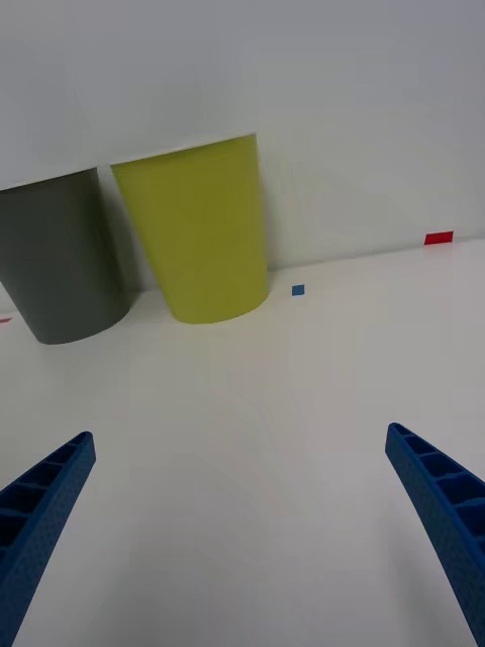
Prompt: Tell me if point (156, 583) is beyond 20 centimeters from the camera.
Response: Yep.

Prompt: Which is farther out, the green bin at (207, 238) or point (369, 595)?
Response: The green bin at (207, 238).

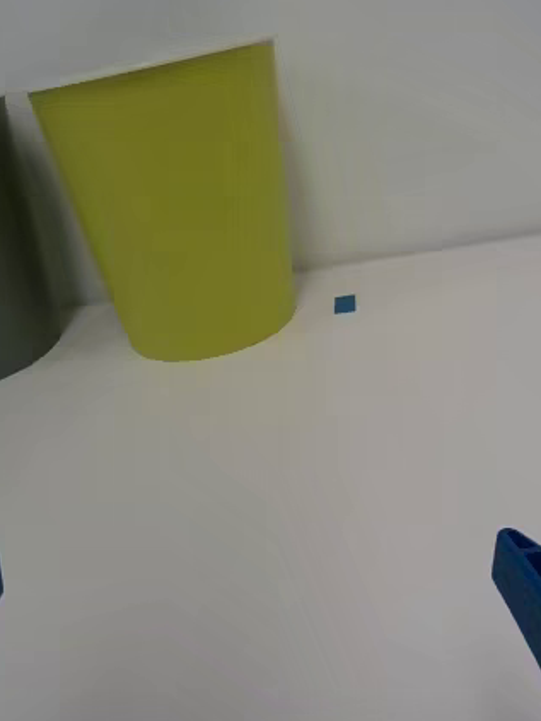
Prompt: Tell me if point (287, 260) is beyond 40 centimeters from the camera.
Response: Yep.

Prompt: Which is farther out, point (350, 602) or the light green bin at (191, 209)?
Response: The light green bin at (191, 209).

